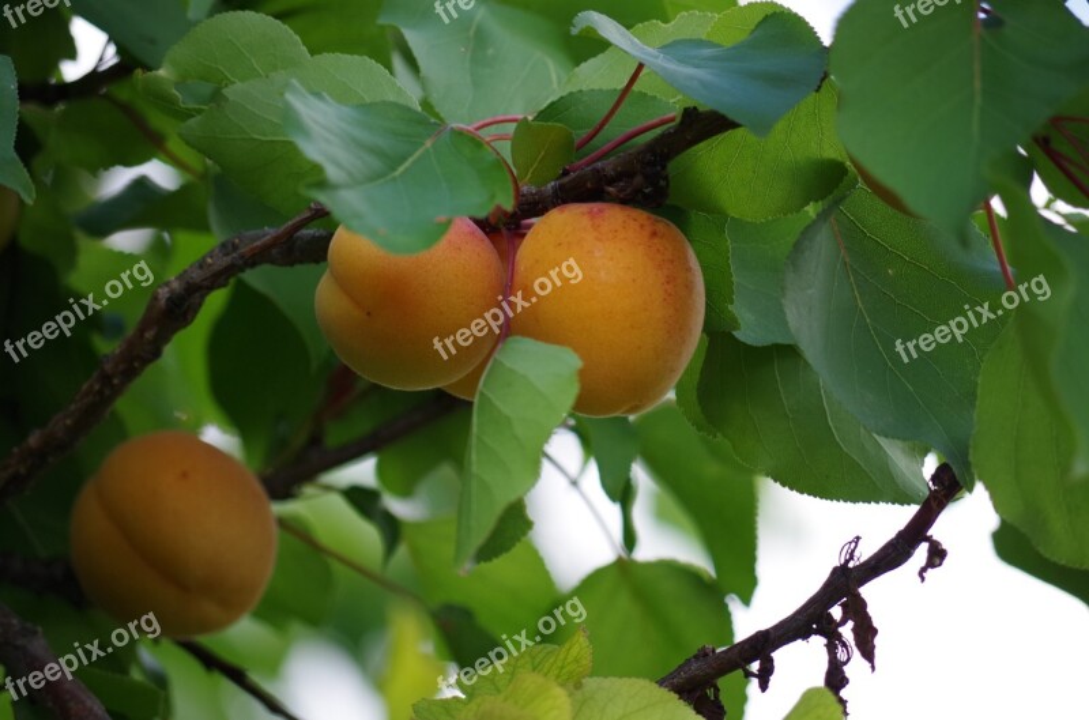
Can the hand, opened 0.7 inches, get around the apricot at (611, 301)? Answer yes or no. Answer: No.
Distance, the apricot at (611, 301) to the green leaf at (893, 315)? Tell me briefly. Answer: roughly 2.8 inches
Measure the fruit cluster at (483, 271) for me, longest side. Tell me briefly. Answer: Approximately 3.2 inches.
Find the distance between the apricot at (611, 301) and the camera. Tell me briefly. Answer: 16.3 inches or so.
